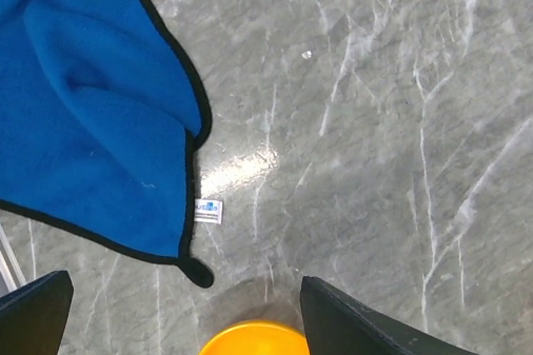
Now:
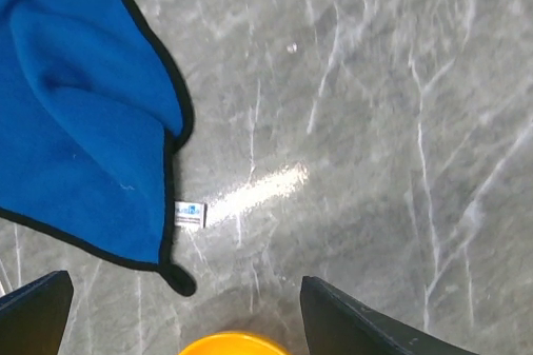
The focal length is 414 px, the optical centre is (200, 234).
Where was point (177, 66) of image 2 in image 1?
[195, 68]
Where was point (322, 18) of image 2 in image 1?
[335, 27]
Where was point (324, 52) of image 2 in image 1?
[337, 59]
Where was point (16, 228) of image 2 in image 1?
[30, 223]
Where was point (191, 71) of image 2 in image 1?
[209, 73]
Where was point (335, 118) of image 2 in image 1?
[346, 122]
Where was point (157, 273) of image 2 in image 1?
[176, 266]
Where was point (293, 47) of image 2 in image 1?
[307, 54]
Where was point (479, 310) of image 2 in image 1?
[469, 295]
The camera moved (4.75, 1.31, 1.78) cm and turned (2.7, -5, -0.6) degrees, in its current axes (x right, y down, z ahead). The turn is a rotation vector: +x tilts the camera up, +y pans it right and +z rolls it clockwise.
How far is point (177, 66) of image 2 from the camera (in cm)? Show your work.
Same point in image 1: (195, 68)
Lens distortion: small
With the camera's turn undone = (195, 68) rotated by (-2.7, 5, 0.6) degrees = (233, 90)
Shift in x = 233 − 177 = 56 px
Pixels from centre = 233 − 200 = 33 px
Depth = (focal length × move right − pixels from centre × move ahead) ÷ shift = (414 × 4.75 − 33 × 1.78) ÷ 56 = (1966.5 − 58.74) ÷ 56 = 1907.76 ÷ 56 = 34.1 cm
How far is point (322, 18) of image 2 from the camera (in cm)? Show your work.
Same point in image 1: (335, 27)
Lens distortion: small
With the camera's turn undone = (335, 27) rotated by (-2.7, 5, 0.6) degrees = (375, 46)
Shift in x = 375 − 322 = 53 px
Pixels from centre = 375 − 200 = 175 px
Depth = (focal length × move right − pixels from centre × move ahead) ÷ shift = (414 × 4.75 − 175 × 1.78) ÷ 53 = (1966.5 − 311.5) ÷ 53 = 1655 ÷ 53 = 31.2 cm
